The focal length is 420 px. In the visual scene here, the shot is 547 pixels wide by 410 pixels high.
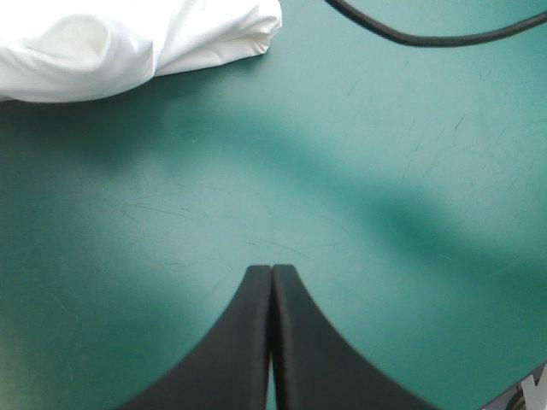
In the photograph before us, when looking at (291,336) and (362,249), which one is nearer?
(291,336)

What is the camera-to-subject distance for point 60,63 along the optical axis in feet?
0.866

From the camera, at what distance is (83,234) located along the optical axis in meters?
0.306

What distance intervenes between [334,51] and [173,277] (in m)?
0.251

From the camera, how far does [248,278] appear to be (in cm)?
10.6

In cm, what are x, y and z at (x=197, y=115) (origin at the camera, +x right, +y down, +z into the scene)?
(-6.0, -5.7, 35.1)

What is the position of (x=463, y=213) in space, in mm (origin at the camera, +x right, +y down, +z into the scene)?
(178, 28, 391)

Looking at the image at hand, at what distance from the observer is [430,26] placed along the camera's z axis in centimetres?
43.9

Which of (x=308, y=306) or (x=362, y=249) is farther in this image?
(x=362, y=249)

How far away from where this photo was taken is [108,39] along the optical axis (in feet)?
0.869

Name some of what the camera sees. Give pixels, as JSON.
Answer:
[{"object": "T-shirt", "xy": [128, 43]}]

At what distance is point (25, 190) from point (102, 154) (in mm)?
57

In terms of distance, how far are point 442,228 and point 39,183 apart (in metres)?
0.332

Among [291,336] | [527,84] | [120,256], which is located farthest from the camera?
[527,84]

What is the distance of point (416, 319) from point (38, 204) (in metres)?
0.307

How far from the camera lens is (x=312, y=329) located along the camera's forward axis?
0.271ft

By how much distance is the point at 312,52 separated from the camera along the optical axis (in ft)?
1.295

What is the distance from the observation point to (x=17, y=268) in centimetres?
29.1
